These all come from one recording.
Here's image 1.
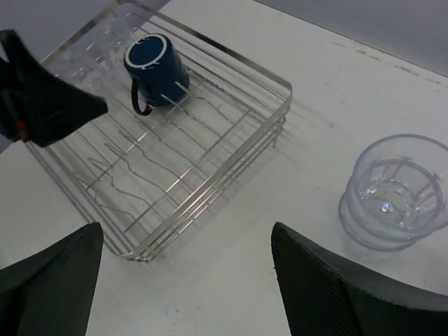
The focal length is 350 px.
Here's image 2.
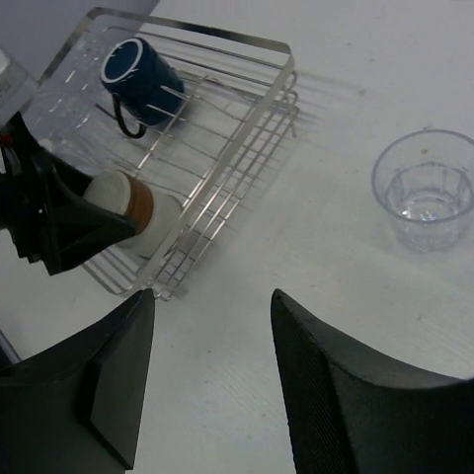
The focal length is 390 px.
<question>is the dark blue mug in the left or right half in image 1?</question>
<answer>Left.</answer>
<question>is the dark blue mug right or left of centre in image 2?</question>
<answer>Left.</answer>
